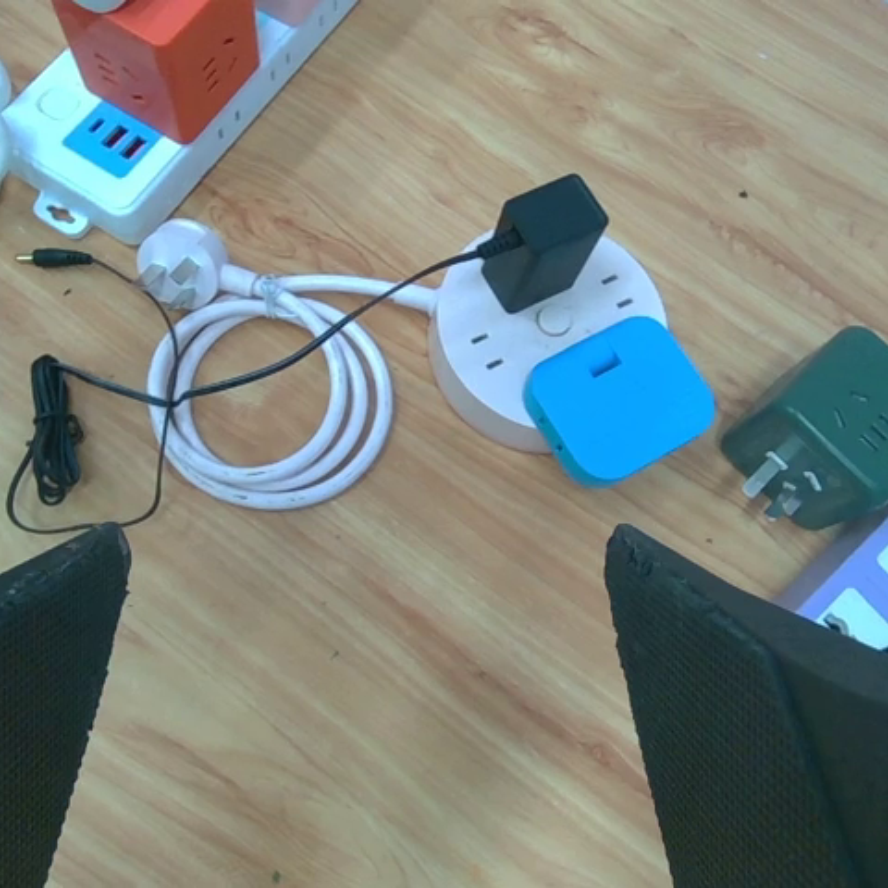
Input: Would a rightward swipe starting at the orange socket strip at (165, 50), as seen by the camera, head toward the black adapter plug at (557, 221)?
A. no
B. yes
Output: B
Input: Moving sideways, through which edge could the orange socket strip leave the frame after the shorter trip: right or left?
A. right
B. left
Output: B
